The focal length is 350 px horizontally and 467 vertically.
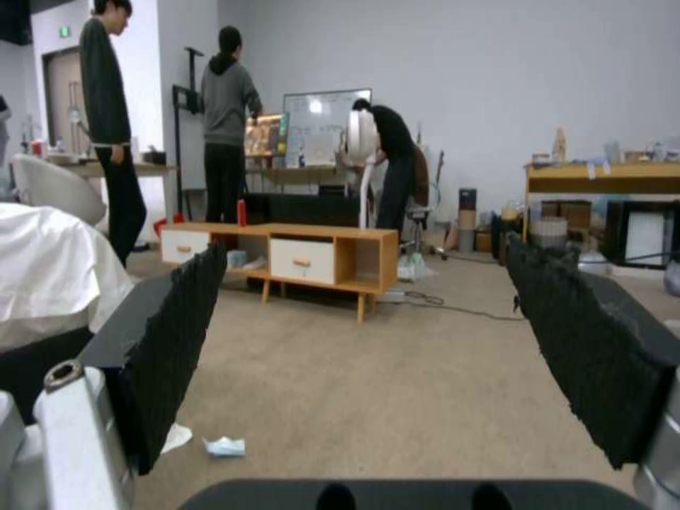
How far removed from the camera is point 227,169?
9.606 feet

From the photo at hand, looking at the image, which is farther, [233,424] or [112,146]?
[112,146]

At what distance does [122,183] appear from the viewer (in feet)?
7.77

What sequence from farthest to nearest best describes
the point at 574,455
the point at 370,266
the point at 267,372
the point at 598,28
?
the point at 598,28, the point at 370,266, the point at 267,372, the point at 574,455

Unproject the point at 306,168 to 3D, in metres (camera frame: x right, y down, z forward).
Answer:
(-0.334, -0.623, 3.319)

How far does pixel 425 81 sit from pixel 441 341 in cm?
326.6

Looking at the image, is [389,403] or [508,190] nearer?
[389,403]

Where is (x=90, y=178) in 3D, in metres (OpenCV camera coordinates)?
(-2.253, -0.513, 3.069)

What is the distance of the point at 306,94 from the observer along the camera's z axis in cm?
496.5

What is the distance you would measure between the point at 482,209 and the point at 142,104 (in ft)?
13.33

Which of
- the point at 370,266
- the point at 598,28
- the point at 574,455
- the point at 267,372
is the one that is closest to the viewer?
the point at 574,455

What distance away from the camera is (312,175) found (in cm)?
341.5

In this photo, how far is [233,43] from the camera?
9.372ft

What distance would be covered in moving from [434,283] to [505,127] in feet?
6.92

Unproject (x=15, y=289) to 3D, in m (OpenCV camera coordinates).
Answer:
(-0.653, 0.053, 0.685)

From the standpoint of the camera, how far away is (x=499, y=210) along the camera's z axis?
404.8 cm

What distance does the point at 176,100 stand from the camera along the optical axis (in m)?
3.96

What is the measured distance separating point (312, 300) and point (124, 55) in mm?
3398

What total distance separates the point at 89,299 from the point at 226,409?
547 mm

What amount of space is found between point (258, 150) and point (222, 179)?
69.0cm

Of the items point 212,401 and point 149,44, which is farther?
point 149,44

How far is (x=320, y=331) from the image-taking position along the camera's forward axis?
1.83m

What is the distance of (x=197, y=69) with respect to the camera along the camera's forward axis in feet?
13.92
